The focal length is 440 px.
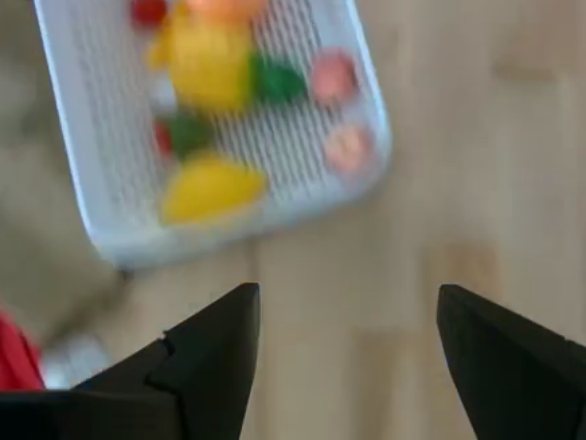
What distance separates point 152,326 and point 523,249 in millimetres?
259

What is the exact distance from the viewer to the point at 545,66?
0.28m

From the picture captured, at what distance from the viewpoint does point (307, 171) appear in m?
0.30

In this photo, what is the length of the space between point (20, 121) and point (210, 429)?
1.080 feet

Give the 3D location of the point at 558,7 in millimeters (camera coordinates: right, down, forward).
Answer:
(175, -140, 279)

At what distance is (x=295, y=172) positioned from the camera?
30.5cm

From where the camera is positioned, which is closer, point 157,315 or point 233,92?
point 233,92

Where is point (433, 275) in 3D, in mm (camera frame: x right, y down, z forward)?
(91, 36, 277)

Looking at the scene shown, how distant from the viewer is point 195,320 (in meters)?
0.08

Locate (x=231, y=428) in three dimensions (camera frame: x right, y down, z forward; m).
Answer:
(-0.012, 0.040, 0.083)

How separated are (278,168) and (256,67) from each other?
0.07 metres

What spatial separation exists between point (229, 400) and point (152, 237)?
0.575ft

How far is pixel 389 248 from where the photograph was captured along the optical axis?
28.6 cm

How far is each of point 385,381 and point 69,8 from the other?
0.29m

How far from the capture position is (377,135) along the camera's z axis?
267 mm

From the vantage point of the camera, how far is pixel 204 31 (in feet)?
0.80

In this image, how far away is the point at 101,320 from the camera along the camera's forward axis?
308mm

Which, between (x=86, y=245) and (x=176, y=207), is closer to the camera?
(x=176, y=207)

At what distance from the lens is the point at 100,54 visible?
260 millimetres

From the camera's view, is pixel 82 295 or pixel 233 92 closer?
pixel 233 92

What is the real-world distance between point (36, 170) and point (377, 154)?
248mm
